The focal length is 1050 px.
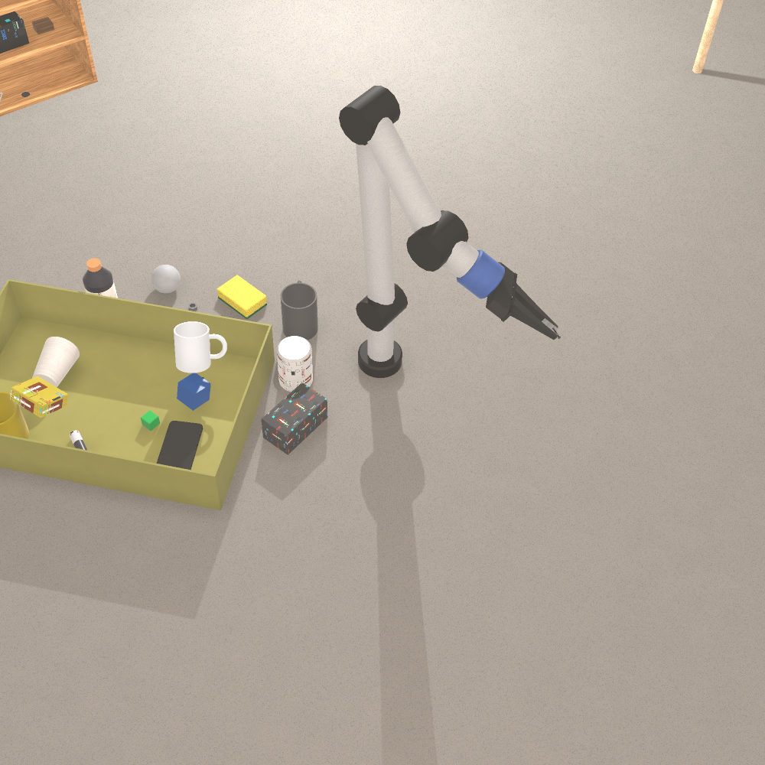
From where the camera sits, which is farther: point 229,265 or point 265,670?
point 229,265

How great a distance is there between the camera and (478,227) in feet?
8.652

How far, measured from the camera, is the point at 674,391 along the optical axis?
7.607ft

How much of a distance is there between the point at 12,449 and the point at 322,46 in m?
1.628

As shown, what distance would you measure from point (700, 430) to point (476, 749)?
864 millimetres

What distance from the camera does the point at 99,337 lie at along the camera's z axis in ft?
7.781

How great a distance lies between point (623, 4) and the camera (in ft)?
10.835

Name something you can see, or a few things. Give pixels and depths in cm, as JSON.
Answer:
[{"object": "phone", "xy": [180, 444], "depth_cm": 218.1}, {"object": "cup", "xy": [56, 359], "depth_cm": 224.0}]

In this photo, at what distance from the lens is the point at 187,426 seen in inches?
87.06

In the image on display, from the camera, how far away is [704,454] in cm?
221.2

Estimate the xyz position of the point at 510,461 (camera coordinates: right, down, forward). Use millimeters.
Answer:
(266, 165, 2189)

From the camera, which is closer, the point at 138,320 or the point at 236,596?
the point at 236,596

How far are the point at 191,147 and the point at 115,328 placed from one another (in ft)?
2.223

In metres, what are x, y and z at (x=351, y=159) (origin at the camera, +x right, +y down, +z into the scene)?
(-0.082, -0.591, 2.792)

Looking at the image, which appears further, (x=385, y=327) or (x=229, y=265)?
(x=229, y=265)

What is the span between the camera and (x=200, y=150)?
2801 mm

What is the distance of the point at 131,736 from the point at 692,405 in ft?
4.374

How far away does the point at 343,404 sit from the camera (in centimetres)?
227.3
